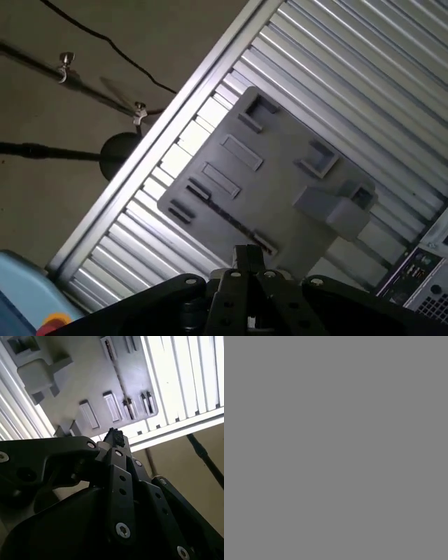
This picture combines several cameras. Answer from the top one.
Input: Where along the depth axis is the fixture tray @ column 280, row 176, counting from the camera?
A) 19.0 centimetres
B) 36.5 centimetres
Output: B)
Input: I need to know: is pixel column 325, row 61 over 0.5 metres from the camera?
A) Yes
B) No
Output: B)
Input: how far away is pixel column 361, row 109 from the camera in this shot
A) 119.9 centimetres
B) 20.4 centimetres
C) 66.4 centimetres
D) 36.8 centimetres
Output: D)
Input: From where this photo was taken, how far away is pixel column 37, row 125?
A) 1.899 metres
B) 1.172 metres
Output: B)
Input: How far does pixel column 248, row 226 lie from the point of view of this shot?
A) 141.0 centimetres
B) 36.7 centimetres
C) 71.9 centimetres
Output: B)
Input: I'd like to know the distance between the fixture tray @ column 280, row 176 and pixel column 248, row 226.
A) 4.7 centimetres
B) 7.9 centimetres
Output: B)
